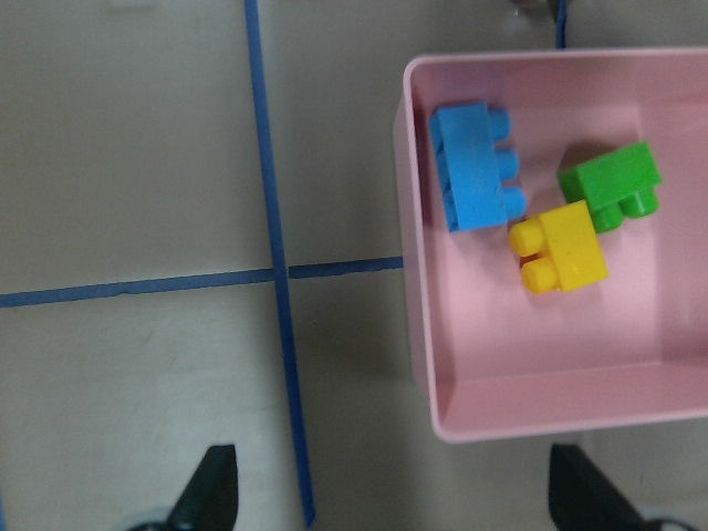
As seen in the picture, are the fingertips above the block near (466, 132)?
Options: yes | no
no
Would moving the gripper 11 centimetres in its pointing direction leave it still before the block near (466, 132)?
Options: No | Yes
Yes
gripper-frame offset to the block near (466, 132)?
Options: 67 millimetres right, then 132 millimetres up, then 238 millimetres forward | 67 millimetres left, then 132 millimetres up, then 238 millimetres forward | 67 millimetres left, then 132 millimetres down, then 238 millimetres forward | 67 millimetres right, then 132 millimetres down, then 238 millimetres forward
67 millimetres right, then 132 millimetres up, then 238 millimetres forward
